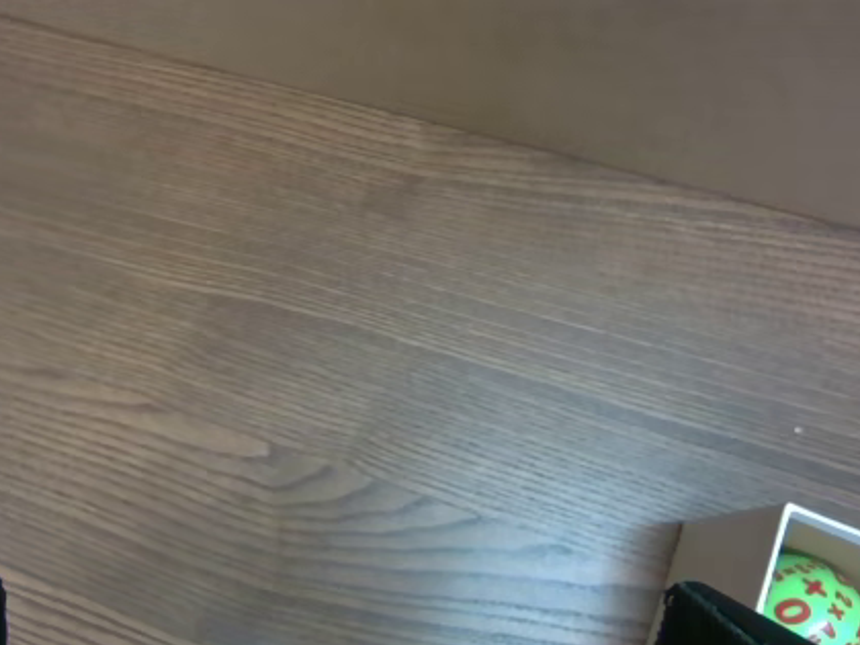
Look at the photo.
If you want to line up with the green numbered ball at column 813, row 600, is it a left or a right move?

right

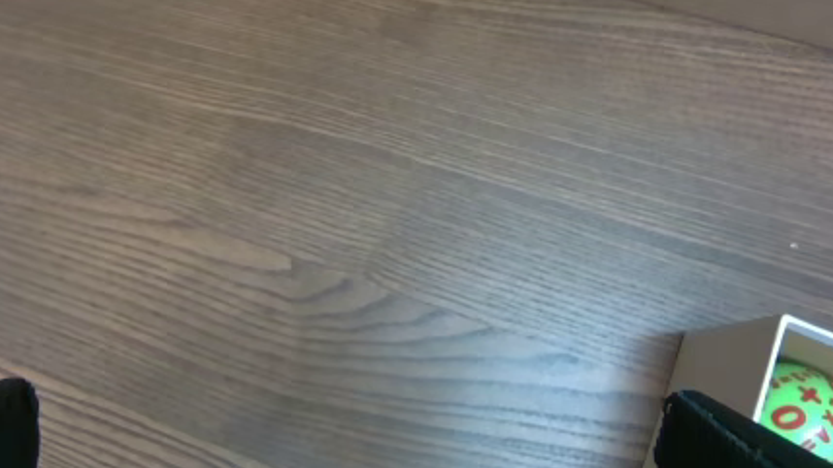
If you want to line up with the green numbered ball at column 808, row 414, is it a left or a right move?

right

